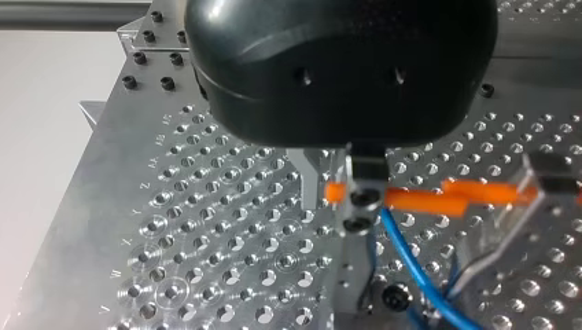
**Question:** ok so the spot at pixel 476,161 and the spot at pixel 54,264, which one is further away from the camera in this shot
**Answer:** spot at pixel 476,161

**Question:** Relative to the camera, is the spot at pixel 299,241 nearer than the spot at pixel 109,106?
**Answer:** Yep

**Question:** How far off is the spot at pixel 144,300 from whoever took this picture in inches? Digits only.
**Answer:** 8.7

